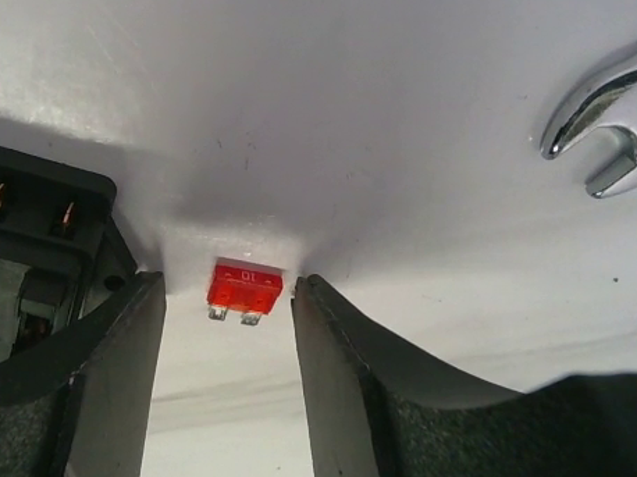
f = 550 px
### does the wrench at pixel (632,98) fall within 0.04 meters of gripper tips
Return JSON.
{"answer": false}

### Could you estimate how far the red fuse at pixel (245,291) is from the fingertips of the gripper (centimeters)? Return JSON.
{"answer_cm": 0.8}

